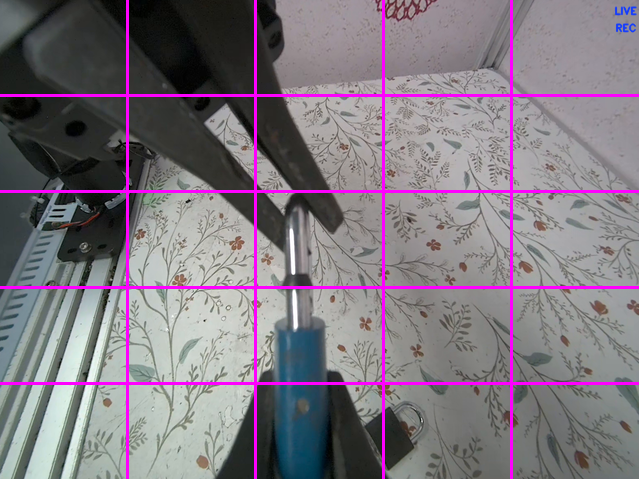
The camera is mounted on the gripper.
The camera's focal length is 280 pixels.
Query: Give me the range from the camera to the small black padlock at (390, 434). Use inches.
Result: 9 inches
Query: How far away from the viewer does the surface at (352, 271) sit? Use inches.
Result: 13 inches
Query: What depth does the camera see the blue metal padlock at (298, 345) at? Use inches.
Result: 3 inches
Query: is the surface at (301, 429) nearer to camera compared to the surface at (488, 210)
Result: Yep
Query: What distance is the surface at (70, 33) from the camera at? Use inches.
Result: 2 inches
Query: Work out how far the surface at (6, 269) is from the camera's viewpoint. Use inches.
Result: 12 inches
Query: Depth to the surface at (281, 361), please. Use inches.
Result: 3 inches
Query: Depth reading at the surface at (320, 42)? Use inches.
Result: 23 inches
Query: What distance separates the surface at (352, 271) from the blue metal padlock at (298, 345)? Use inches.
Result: 11 inches
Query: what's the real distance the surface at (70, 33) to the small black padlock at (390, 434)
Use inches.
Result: 11 inches
